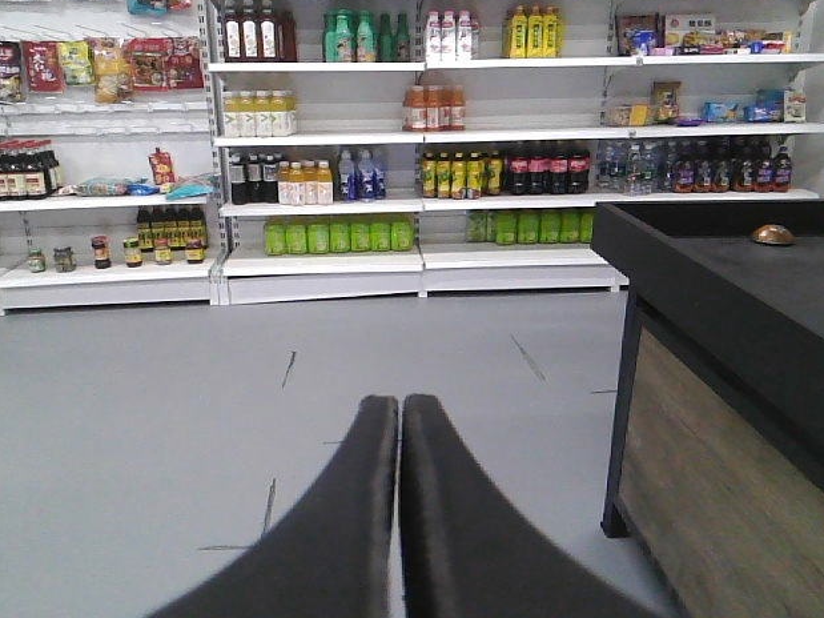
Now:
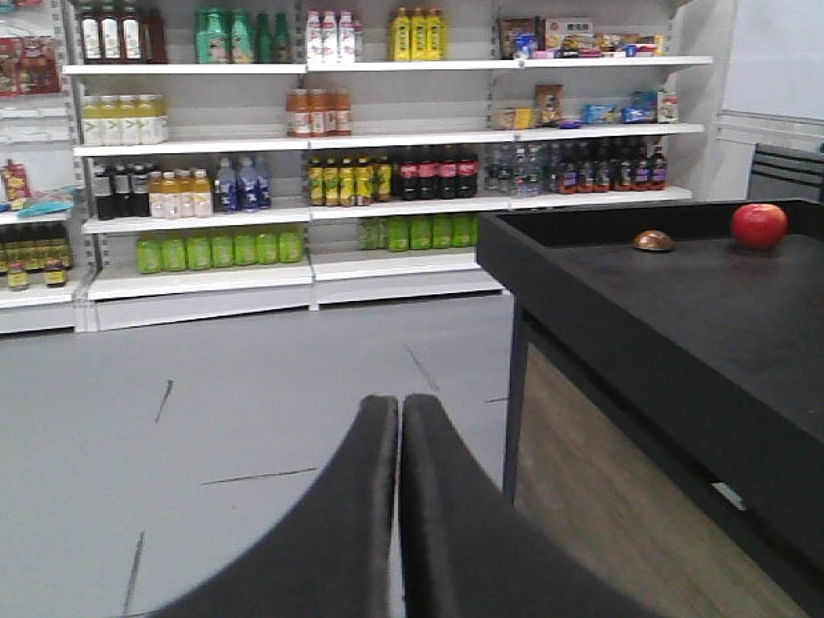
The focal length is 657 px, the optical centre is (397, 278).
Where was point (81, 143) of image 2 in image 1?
[220, 134]
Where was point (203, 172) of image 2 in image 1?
[325, 163]
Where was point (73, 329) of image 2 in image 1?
[209, 302]
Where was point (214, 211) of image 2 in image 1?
[335, 199]
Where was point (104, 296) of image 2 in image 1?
[236, 273]
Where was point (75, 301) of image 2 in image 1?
[211, 277]
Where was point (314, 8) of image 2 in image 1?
[434, 8]
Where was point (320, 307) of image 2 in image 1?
[428, 294]
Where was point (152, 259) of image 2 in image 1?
[278, 241]
